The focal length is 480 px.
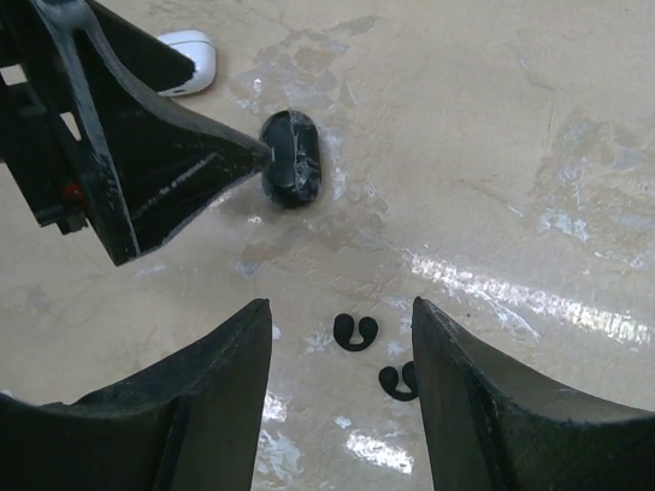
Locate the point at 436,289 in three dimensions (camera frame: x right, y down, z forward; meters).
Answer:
(0.067, 0.027, 0.287)

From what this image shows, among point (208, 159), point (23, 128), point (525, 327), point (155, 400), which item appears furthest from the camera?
point (525, 327)

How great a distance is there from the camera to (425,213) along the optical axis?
299mm

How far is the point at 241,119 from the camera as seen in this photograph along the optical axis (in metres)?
0.343

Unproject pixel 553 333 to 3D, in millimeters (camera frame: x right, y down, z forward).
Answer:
(130, 51, 267)

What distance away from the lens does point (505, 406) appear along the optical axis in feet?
0.213

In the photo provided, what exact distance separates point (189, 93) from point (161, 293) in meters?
0.147

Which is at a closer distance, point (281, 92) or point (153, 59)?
point (153, 59)

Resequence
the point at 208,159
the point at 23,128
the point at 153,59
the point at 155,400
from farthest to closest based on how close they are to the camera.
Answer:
the point at 153,59, the point at 208,159, the point at 23,128, the point at 155,400

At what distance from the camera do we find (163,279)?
330 mm

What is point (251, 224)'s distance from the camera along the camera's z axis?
1.063 ft

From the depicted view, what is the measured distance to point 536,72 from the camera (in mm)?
301

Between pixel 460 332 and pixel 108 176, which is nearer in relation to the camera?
pixel 460 332

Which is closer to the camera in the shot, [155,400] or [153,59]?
[155,400]

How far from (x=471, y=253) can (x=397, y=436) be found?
0.386ft

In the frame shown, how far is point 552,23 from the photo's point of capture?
1.002ft

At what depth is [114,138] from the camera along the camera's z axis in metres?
0.165

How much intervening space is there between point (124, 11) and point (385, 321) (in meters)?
0.325

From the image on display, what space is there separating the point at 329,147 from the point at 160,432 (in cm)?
27.7

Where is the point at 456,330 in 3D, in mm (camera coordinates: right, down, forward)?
(31, 20, 112)

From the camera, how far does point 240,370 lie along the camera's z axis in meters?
0.105

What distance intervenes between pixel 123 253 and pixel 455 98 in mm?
228
